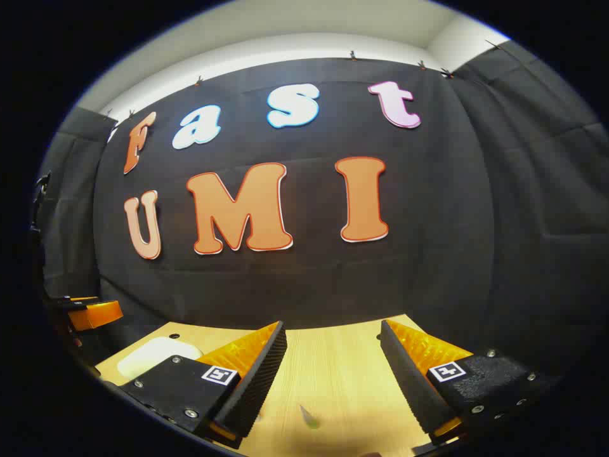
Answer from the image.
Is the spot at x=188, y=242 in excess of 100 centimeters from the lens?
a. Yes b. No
b
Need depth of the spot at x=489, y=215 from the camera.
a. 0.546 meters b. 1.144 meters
a
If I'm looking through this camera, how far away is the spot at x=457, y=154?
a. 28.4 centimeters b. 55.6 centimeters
b
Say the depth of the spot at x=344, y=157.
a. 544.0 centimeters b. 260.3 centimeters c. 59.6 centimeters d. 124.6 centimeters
c
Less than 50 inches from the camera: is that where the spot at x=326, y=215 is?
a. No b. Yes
b
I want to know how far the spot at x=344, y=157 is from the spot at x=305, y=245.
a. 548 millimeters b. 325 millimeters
b
